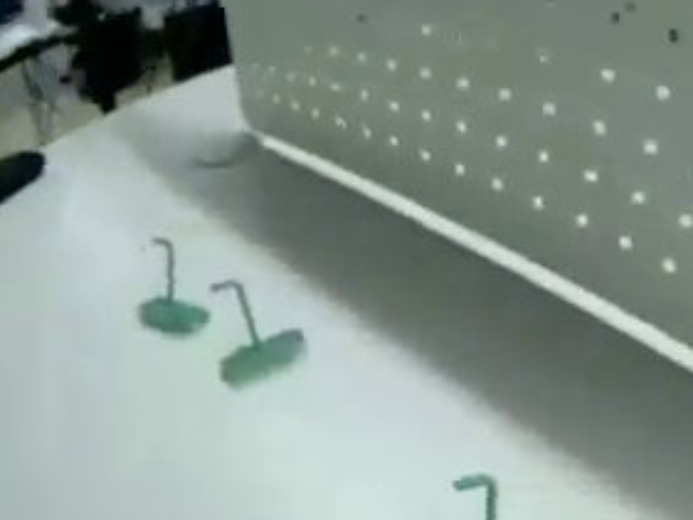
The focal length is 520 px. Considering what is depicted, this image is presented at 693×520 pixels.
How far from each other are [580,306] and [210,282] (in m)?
0.21

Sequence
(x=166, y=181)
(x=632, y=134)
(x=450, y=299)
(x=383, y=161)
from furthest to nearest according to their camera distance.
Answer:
(x=166, y=181), (x=383, y=161), (x=450, y=299), (x=632, y=134)

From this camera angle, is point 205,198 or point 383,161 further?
point 205,198

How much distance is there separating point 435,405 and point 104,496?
0.16 metres

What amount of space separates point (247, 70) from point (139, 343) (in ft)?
0.82

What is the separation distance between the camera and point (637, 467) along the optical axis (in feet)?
0.60

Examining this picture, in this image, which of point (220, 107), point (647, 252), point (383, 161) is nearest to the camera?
point (647, 252)

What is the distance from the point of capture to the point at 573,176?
23.2 centimetres

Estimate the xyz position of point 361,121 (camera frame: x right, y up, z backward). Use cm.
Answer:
(0.9, 9.1, -33.7)

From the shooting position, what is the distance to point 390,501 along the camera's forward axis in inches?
7.44

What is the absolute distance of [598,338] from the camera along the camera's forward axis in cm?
24.4

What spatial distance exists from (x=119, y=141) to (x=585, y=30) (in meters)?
0.47

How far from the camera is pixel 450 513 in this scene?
0.596 feet

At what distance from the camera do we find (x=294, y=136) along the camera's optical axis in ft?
1.33

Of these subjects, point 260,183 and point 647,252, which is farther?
point 260,183

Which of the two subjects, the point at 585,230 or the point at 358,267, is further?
the point at 358,267

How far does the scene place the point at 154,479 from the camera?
0.670 feet

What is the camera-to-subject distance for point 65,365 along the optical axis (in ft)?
0.86

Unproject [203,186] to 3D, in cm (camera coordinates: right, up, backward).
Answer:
(-11.5, 6.0, -40.7)

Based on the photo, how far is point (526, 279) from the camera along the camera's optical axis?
283mm

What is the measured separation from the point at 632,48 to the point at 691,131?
0.04 m

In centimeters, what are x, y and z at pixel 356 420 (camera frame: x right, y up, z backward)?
(0.4, -7.0, -22.2)

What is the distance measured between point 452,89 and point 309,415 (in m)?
0.18
